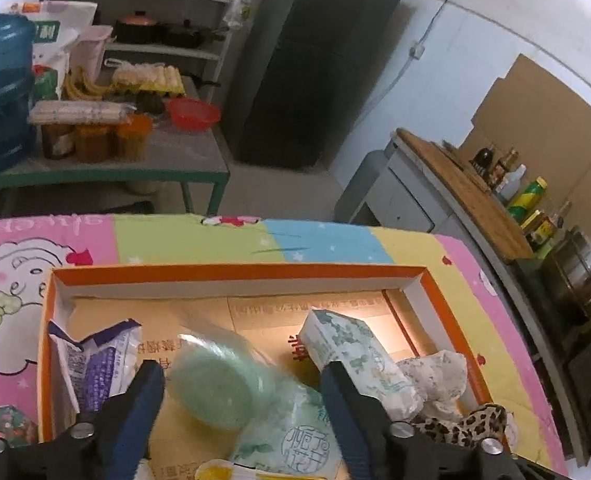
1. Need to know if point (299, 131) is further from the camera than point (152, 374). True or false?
true
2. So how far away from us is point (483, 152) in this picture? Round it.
126 centimetres
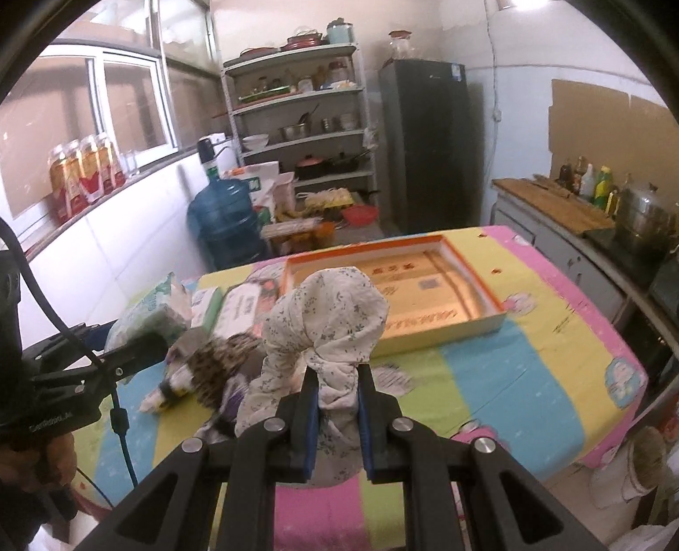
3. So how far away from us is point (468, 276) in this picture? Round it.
40 centimetres
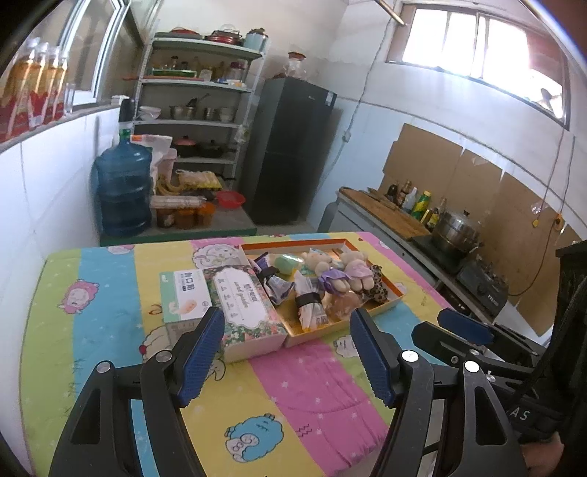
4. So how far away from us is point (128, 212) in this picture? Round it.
81 centimetres
